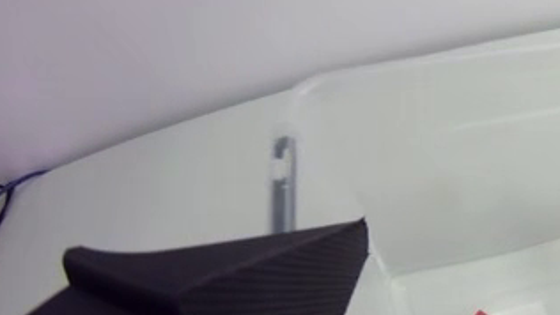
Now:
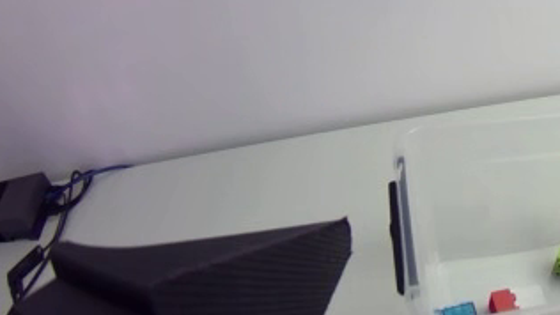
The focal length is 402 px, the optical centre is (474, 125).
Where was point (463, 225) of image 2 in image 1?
[421, 226]
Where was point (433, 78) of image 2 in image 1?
[380, 19]
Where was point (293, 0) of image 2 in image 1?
out of view
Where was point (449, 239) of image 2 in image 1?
[406, 243]
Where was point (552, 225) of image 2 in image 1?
[552, 212]
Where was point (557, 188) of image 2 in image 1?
[559, 161]
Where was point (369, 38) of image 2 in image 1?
out of view
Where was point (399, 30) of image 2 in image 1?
out of view
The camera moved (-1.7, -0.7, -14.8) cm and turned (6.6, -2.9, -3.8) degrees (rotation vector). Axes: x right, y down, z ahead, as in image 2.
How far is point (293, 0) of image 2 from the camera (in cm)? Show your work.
Match in image 1: out of view, so can't triangulate
Estimated depth ≈ 47.5 cm
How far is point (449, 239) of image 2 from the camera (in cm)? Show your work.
Match in image 1: (406, 243)
Lens distortion: small
Corrected for the turn = (406, 243) rotated by (-6.6, 2.9, 3.8) degrees = (415, 290)
Shift in y = 290 - 239 = 51 px
Pixels from centre = 290 - 125 = 165 px
Depth = (focal length * move down - pixels from centre * move ahead) / shift = (402 * (-0.7) - 165 * (-14.8)) / 51 = (-281.4 - (-2442)) / 51 = 2160.6 / 51 = 42.4 cm
